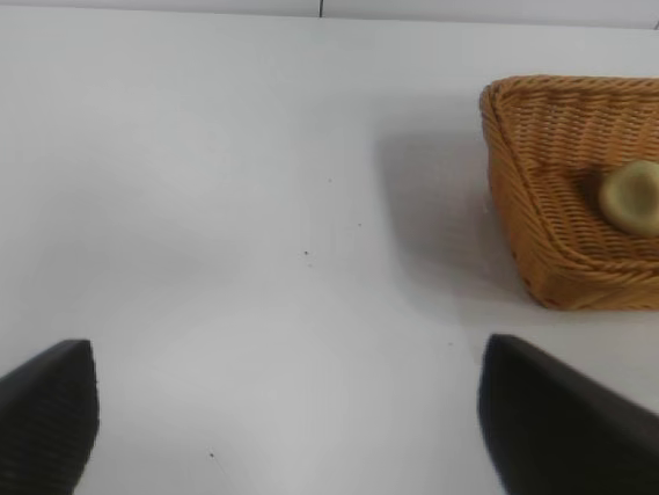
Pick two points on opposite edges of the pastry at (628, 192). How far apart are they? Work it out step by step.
Actual size ≈ 5.4 cm
Endpoints: (628, 164), (628, 232)
Size in pixels = 232 - 164 = 68 px
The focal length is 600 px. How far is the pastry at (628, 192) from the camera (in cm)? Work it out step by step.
Depth = focal length × actual size / size in pixels = 600 × 5.4 / 68 = 47.6 cm
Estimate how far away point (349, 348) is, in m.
0.410
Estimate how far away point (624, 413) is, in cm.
8.7
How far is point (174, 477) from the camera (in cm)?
34.9
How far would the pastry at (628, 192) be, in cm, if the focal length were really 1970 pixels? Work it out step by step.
Depth = focal length × actual size / size in pixels = 1970 × 5.4 / 68 = 156.4 cm
